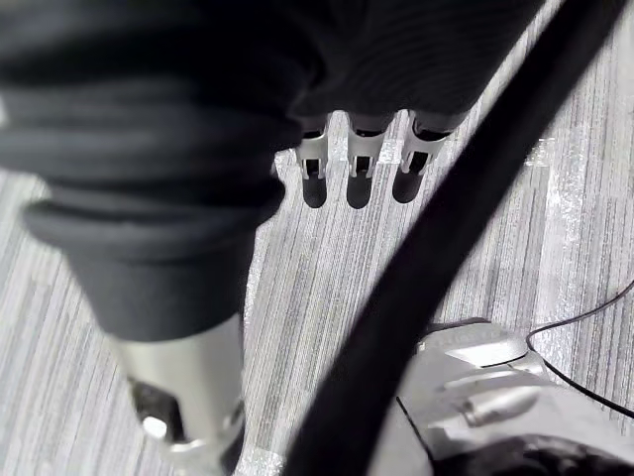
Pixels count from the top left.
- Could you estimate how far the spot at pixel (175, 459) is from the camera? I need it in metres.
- About 0.079 m from the camera.
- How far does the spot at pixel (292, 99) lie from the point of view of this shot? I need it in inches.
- Looks like 2.4 in.
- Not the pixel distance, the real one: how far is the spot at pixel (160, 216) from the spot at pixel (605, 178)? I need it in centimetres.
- 77.2 cm or so.
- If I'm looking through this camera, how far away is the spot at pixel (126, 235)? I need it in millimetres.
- The spot at pixel (126, 235) sits about 55 mm away.
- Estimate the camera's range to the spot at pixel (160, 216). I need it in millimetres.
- That's 55 mm.
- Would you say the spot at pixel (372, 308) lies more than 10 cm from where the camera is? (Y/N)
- N
